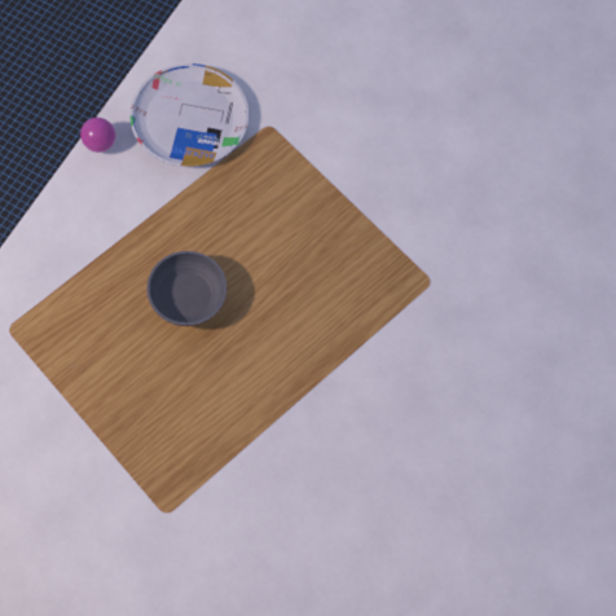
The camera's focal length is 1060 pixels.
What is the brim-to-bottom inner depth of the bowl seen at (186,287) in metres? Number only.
0.023
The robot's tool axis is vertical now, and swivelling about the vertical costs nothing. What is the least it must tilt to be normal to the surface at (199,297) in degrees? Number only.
0
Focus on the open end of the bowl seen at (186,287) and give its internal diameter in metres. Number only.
0.079
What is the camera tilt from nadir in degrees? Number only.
21
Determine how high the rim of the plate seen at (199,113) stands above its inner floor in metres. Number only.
0.010
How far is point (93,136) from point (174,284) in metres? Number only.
0.191
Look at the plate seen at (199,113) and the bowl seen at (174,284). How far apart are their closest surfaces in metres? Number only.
0.112
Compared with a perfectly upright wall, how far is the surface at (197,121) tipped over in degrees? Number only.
90
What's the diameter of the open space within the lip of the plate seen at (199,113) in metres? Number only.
0.131
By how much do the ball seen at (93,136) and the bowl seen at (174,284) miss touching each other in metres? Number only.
0.154
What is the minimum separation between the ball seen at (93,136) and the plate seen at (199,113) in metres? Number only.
0.020
